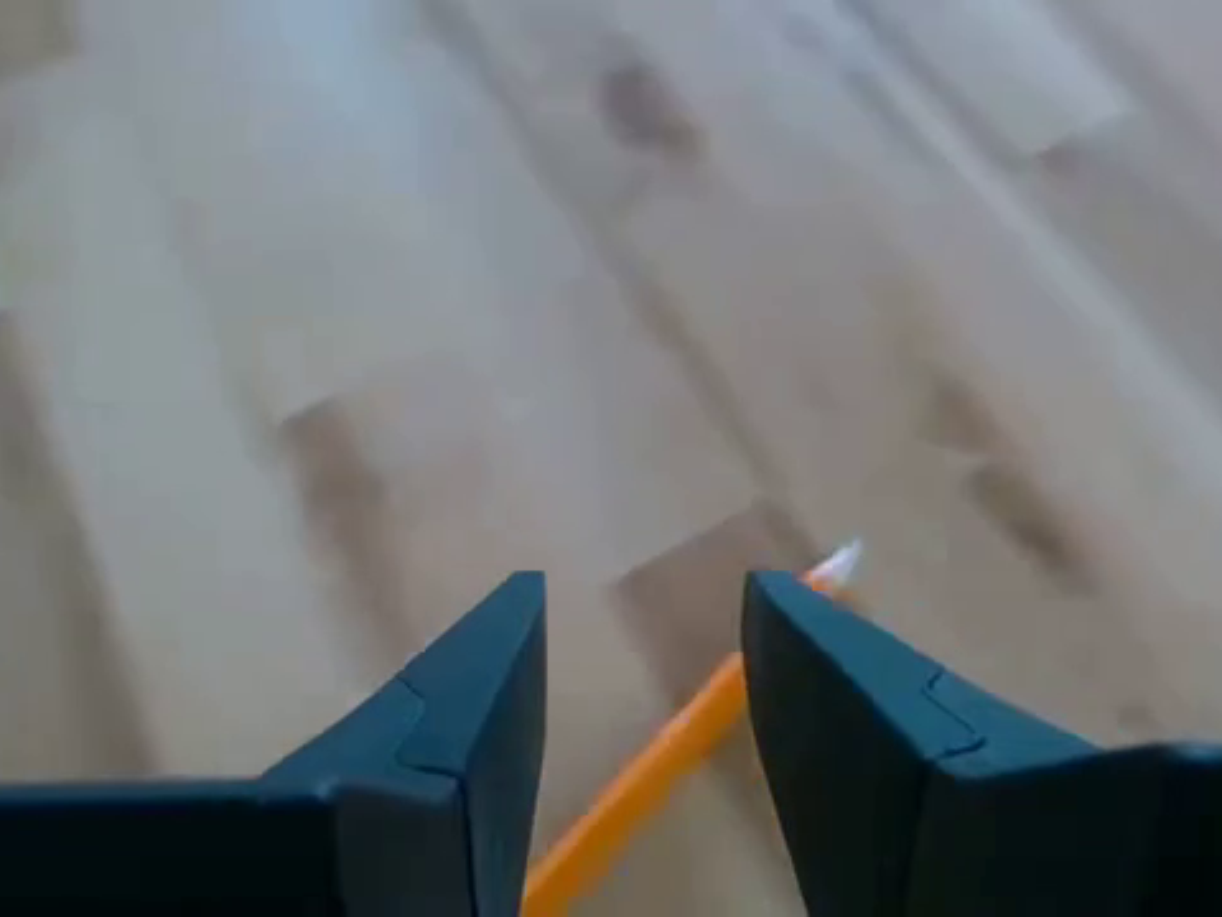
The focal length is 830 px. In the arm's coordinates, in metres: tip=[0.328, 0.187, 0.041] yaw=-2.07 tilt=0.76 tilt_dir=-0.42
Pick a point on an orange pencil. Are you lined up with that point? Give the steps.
Orange pencil: at (663, 752)
Spot straight below the gripper: (639, 667)
Error right in the picture ≈ 0.004 m
Error up in the picture ≈ -0.016 m
Picture right, in the arm's axes = (cos(yaw), sin(yaw)) = (cos(-2.07), sin(-2.07)) = (-0.479, -0.878)
Picture up, in the arm's axes = (-sin(yaw), cos(yaw)) = (0.878, -0.479)
Move = error right · picture right + error up · picture up = 0.004 · (-0.479, -0.878) + (-0.016) · (0.878, -0.479) = (-0.016, 0.004) m
Target = tip + move = (0.328, 0.187) + (-0.016, 0.004) = (0.312, 0.191) m
Distance to move = √((-0.016)² + 0.004²) = 0.016 m
Lined up (within 0.02 m)? 0.016 < 0.02, so yes
